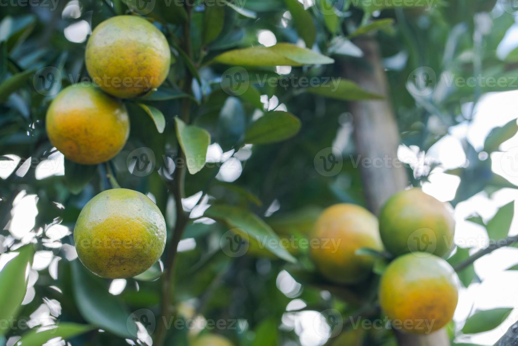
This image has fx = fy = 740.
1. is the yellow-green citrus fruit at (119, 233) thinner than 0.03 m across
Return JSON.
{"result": false}
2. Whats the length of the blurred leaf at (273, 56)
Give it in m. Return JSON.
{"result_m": 0.10}
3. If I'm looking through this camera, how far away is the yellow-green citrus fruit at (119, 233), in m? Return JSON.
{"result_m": 0.49}
